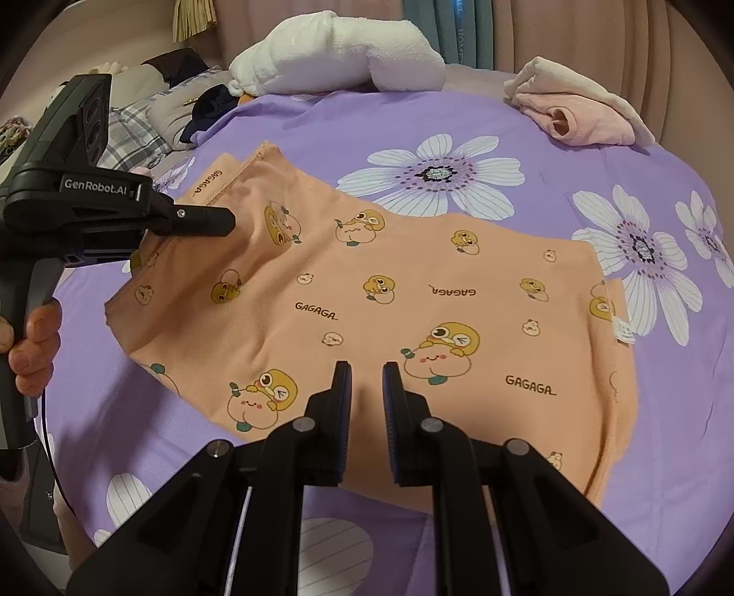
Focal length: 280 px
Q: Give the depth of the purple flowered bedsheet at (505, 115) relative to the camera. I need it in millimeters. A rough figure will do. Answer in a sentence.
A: Along the camera's viewing axis, the purple flowered bedsheet at (505, 115) is 381 millimeters out.
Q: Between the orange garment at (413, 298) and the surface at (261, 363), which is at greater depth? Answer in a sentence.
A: Of the two, the orange garment at (413, 298) and the surface at (261, 363), the farther is the orange garment at (413, 298).
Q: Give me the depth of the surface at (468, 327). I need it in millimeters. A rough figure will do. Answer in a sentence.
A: The range from the camera to the surface at (468, 327) is 171 millimeters.
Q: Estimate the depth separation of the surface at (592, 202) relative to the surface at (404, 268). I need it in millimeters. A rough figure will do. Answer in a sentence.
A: Depth-wise, the surface at (592, 202) exceeds the surface at (404, 268) by 47 millimeters.
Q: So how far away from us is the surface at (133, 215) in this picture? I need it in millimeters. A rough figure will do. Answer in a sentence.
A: From where the picture was taken, the surface at (133, 215) is about 95 millimeters away.
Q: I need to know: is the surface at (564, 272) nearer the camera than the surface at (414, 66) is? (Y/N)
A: Y
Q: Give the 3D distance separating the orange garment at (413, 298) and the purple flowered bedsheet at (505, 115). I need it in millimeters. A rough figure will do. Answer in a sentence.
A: Between the orange garment at (413, 298) and the purple flowered bedsheet at (505, 115), the distance is 436 millimeters.
